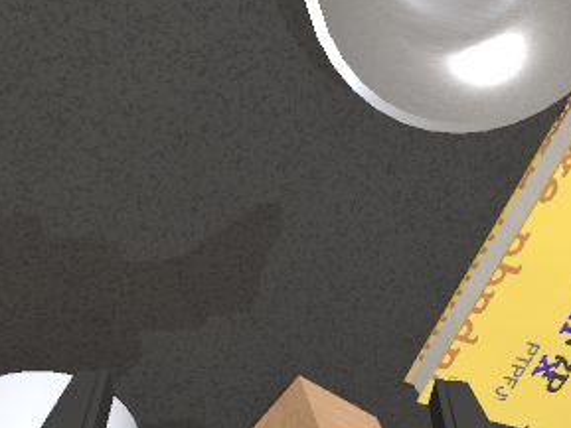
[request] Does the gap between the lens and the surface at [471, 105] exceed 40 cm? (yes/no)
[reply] no
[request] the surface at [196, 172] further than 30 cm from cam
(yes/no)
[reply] no
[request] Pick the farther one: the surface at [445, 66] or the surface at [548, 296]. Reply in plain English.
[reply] The surface at [548, 296] lies farther out.
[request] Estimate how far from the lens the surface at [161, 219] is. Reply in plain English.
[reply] About 21.6 cm from the camera.
